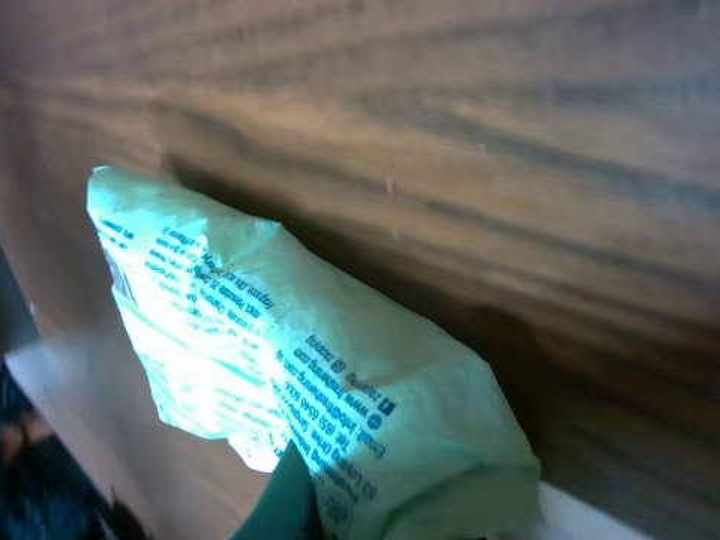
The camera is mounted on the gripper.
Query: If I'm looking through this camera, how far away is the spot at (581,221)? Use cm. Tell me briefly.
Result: About 6.4 centimeters.
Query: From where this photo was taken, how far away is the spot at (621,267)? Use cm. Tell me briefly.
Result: Roughly 6.3 centimeters from the viewpoint.
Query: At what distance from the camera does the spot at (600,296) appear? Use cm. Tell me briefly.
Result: 6.6 centimeters or so.
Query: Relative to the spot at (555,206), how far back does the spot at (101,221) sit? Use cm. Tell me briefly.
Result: Just about 4.7 centimeters.
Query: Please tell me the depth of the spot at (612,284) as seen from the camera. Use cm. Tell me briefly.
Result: Roughly 6.4 centimeters.
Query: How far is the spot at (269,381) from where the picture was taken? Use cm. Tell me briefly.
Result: Depth: 8.4 centimeters.
